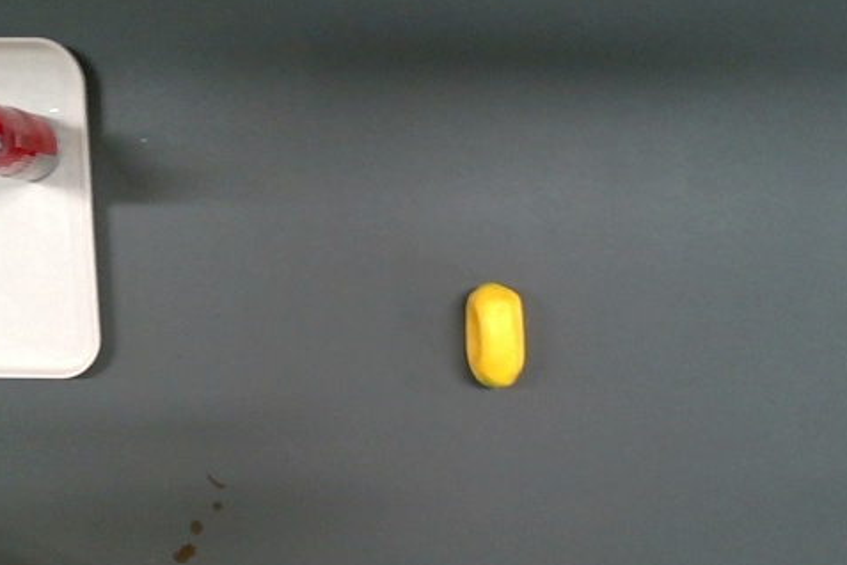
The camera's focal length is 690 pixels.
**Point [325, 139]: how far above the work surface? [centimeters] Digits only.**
0.0

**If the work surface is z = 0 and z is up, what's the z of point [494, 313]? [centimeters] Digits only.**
4.2

